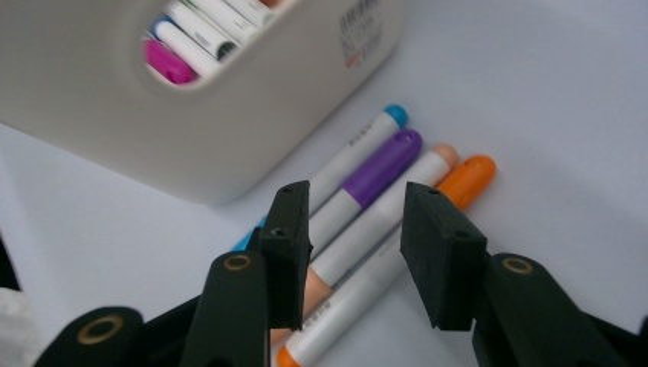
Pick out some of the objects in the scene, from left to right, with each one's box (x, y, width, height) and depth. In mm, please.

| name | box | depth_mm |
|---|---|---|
| white plastic container | [0, 0, 403, 203] | 84 |
| magenta marker | [144, 40, 52, 44] | 218 |
| white marker | [151, 18, 69, 58] | 210 |
| white marker | [165, 2, 70, 59] | 220 |
| orange marker | [277, 156, 220, 211] | 149 |
| purple marker | [309, 130, 113, 128] | 164 |
| white marker | [309, 106, 99, 108] | 171 |
| white marker | [312, 144, 146, 142] | 157 |

